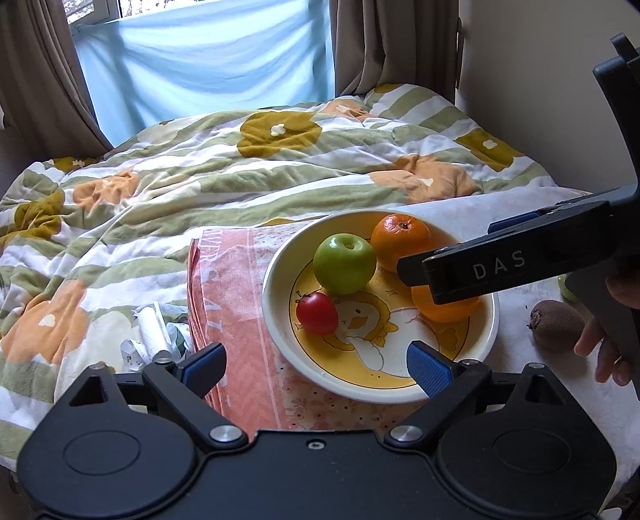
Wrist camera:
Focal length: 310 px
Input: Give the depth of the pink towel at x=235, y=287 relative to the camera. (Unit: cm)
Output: 29cm
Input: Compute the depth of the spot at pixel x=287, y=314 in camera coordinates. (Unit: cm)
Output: 25cm
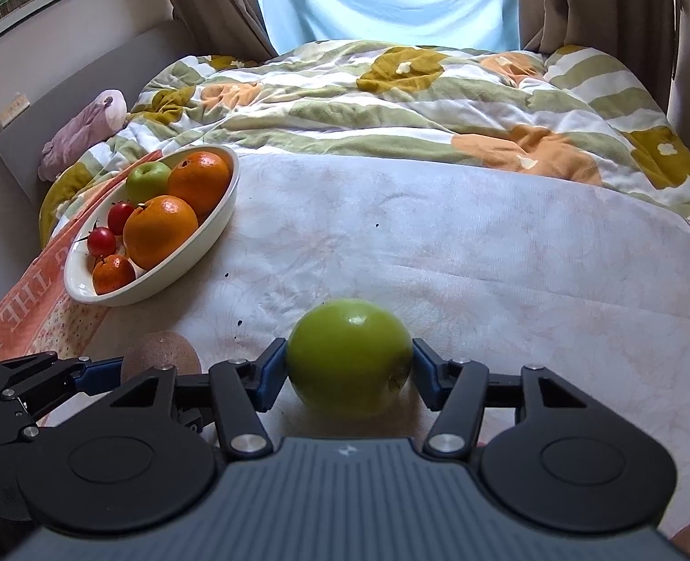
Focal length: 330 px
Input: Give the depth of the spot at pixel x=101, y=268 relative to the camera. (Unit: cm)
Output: 21cm
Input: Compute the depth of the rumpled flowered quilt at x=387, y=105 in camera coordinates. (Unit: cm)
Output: 69cm
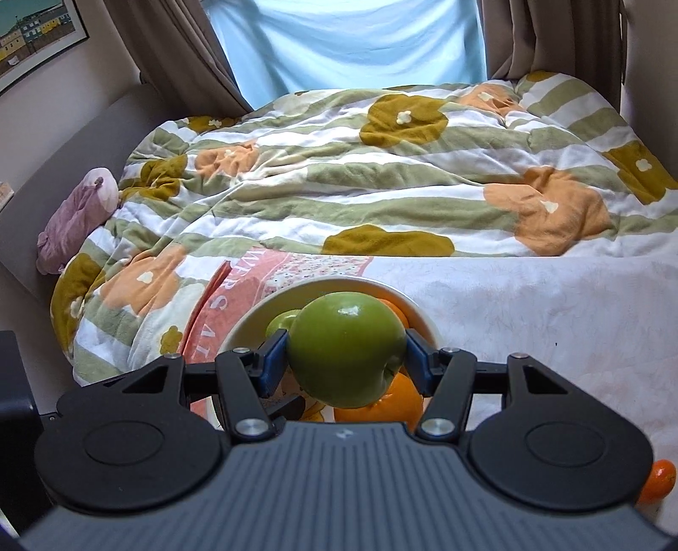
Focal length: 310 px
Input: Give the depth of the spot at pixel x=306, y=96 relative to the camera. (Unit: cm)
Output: 109cm
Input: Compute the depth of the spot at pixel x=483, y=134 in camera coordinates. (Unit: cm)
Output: 66cm
